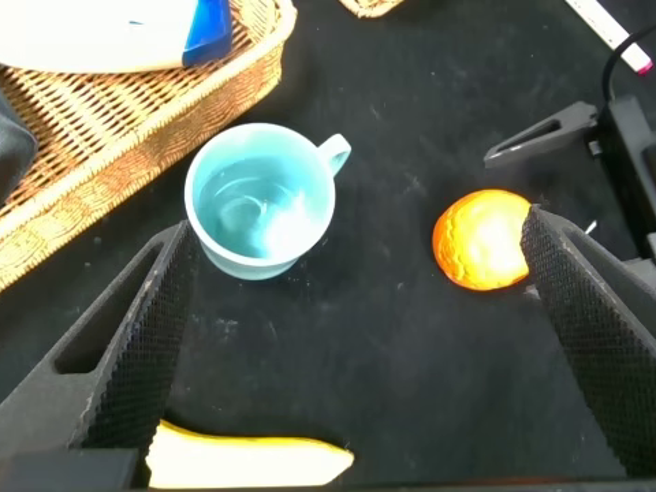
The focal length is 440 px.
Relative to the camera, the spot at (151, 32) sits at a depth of 306 mm.
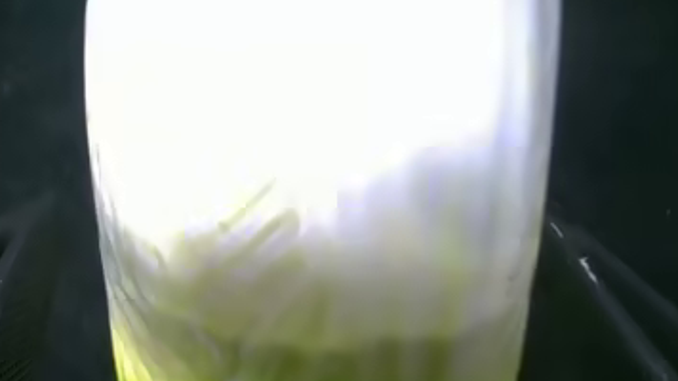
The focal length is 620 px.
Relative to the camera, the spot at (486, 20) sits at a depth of 93 mm.
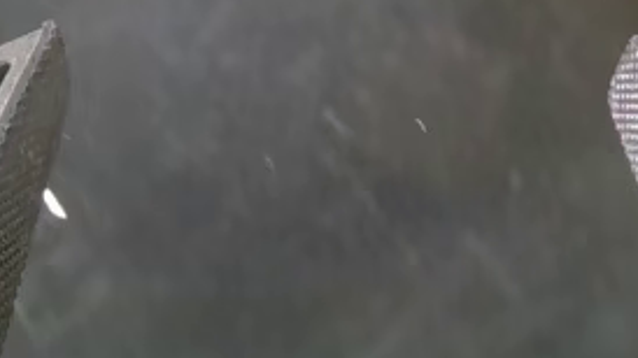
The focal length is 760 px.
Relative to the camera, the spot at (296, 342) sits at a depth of 311 mm.
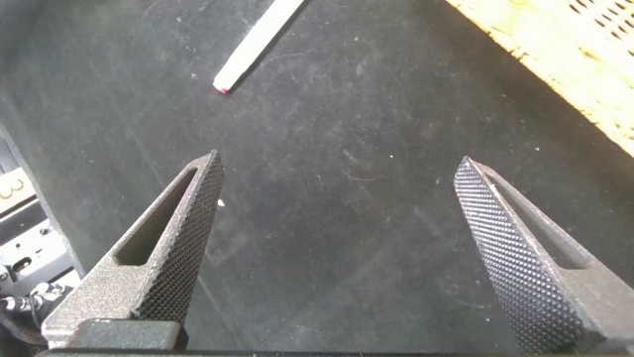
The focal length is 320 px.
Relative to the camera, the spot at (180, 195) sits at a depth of 103 mm.
